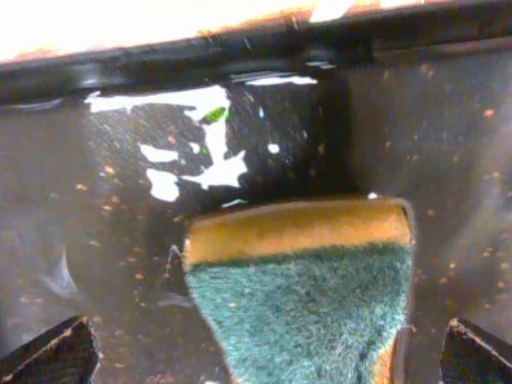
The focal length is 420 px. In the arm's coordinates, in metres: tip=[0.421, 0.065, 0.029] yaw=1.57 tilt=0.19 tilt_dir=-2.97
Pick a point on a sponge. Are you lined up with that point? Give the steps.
Sponge: pixel (301, 305)
Spot straight below the gripper: (267, 321)
Error right in the image ≈ 0.008 m
Error up in the image ≈ 0.005 m
Image right, in the arm's axes = (cos(yaw), sin(yaw)) = (cos(1.57), sin(1.57)) = (0.001, 1.000)
Image up, in the arm's axes = (-sin(yaw), cos(yaw)) = (-1.000, 0.001)
Move = error right * image right + error up * image up = 0.008 * (0.001, 1.000) + 0.005 * (-1.000, 0.001) = (-0.005, 0.008) m
Target = tip + move = (0.421, 0.065) + (-0.005, 0.008) = (0.416, 0.073) m
Length of the move = sqrt((-0.005)^2 + 0.008^2) = 0.009 m
Lined up (within 0.02 m)? 0.009 < 0.02, so yes
